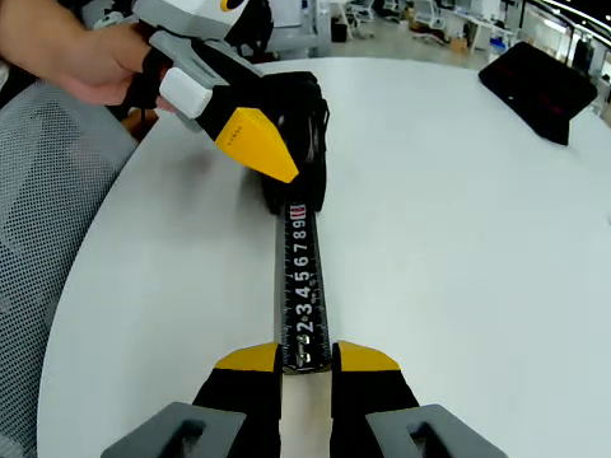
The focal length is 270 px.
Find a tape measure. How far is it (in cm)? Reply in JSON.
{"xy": [306, 336], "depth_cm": 11.2}
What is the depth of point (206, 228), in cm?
19.1
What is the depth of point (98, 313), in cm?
13.9
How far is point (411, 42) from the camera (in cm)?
326.2
